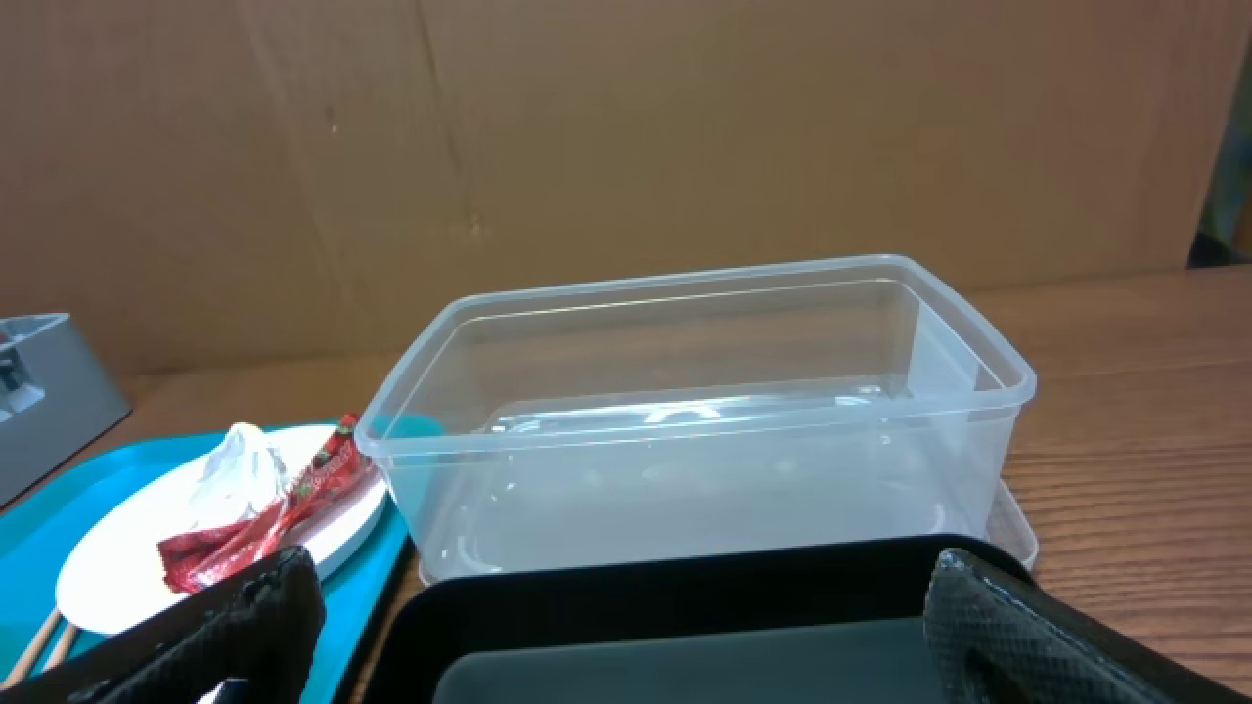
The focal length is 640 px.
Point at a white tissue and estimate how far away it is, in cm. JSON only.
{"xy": [245, 478], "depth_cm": 37.6}
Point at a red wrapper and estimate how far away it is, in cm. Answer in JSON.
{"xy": [210, 554], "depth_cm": 35.4}
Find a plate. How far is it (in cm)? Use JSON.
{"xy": [114, 593], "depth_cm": 35.7}
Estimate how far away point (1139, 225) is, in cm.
56.8
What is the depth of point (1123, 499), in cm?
34.0
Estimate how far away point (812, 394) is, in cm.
45.8
